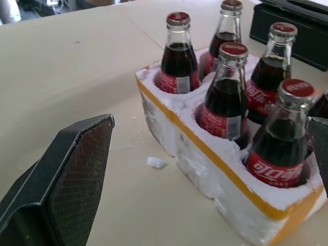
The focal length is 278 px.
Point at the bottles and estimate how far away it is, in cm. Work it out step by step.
Position in the image: (279, 143)
Endpoints: (269, 184), (312, 87)
Apparent span = sqrt((312 - 269)^2 + (184 - 87)^2) = 106 px
True span: about 9.5 cm
Distance = focal length * true span / apparent span = 278 * 9.5 / 106 = 24.9 cm
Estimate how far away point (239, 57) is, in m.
0.26
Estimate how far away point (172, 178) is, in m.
0.36
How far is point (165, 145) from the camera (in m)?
0.37
